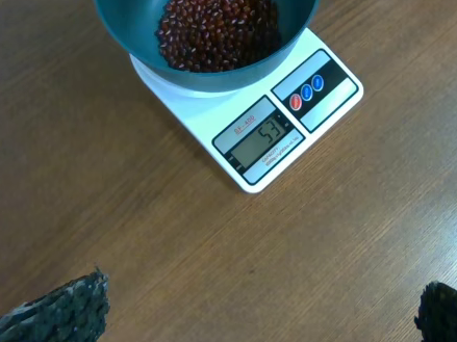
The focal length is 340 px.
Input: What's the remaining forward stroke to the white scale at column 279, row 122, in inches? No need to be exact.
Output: about 9 inches
